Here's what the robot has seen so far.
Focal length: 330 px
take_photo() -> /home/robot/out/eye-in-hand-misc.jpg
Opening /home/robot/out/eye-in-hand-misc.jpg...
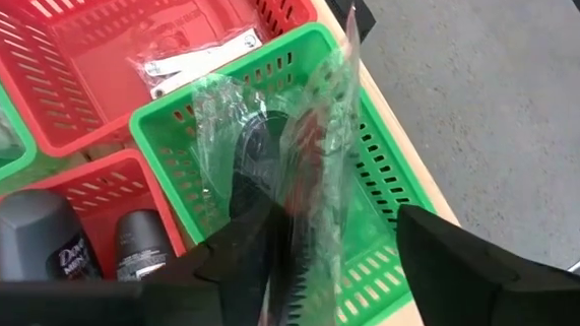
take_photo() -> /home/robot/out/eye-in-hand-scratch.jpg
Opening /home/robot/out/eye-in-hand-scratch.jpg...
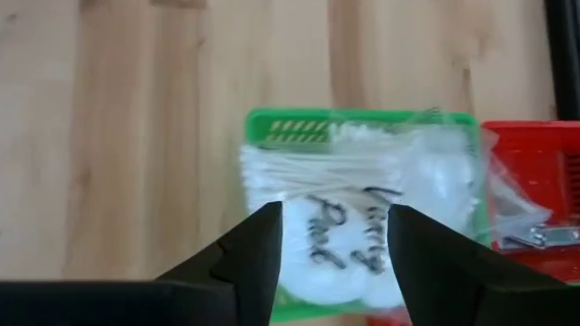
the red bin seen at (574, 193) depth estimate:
0.28 metres
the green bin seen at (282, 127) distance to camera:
0.19 metres
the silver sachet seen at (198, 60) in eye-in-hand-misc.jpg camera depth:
0.22 metres
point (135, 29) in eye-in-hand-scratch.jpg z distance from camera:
0.23 metres
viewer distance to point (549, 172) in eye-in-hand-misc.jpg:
1.19 metres
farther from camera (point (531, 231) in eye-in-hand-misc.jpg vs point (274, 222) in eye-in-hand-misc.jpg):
point (531, 231) in eye-in-hand-misc.jpg
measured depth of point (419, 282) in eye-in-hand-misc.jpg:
0.09 metres
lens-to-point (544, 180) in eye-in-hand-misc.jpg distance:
1.18 metres
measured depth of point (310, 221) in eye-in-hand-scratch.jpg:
0.16 metres
